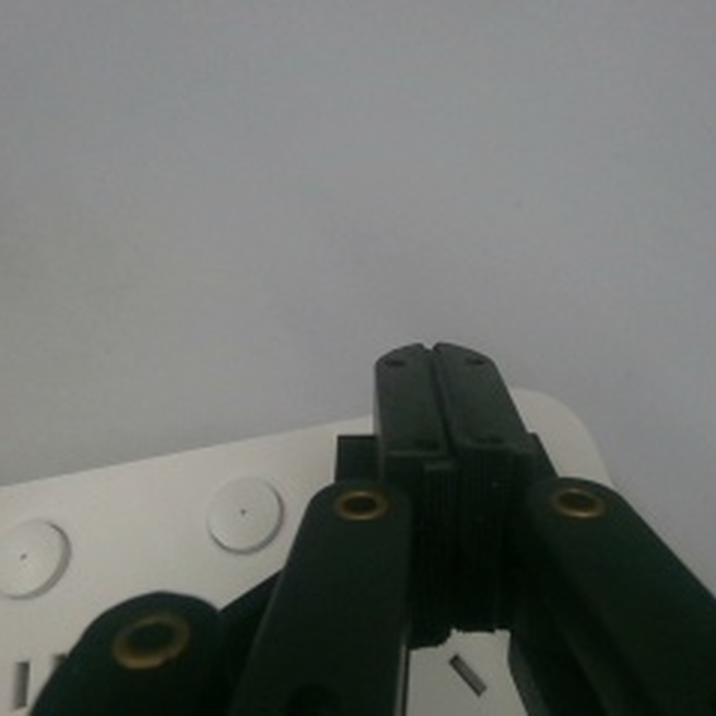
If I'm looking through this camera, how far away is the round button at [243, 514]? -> It's about 12.8 centimetres away.
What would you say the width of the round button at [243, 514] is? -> Roughly 1.5 centimetres.
